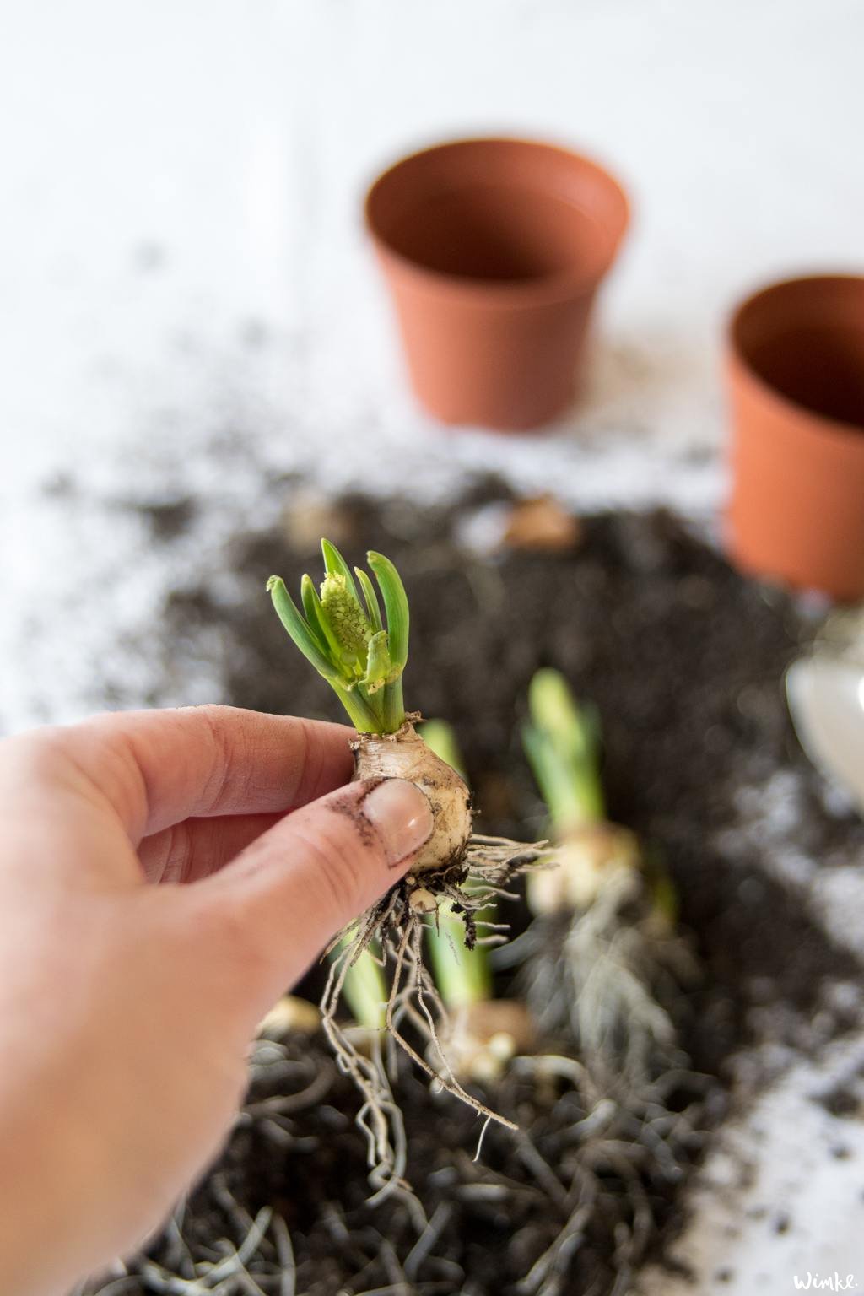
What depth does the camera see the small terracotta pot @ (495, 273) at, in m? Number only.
0.619
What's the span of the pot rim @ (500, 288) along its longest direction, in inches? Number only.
3.3
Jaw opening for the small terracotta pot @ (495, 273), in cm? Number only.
7.7
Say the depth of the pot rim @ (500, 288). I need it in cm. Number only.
59.7
